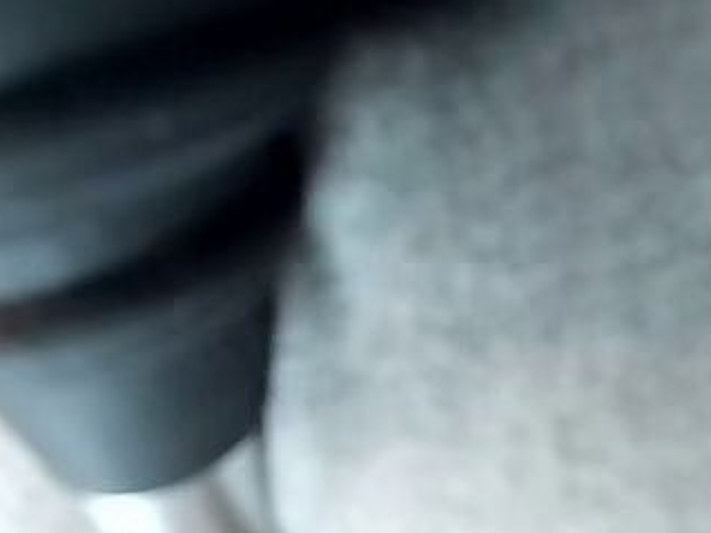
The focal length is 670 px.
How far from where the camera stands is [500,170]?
6.8 cm

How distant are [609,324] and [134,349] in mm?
43

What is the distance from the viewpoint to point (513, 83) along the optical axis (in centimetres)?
6.9

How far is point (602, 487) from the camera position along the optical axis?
0.062 metres

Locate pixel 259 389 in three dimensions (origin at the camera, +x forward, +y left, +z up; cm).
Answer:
(6.9, 1.0, -1.3)

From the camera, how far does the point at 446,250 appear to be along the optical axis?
6.8cm

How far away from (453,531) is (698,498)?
0.87 inches

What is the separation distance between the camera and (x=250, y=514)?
7.2 cm

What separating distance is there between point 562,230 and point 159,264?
37 mm

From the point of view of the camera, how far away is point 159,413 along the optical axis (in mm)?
61

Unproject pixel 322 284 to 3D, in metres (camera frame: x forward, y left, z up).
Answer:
(0.069, 0.003, -0.002)

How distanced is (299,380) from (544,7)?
0.137 ft

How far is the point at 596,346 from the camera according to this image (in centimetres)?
6.4

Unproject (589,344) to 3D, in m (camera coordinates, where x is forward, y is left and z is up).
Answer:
(0.064, -0.022, -0.007)

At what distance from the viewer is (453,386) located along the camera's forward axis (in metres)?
0.066

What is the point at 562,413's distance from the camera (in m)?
0.064
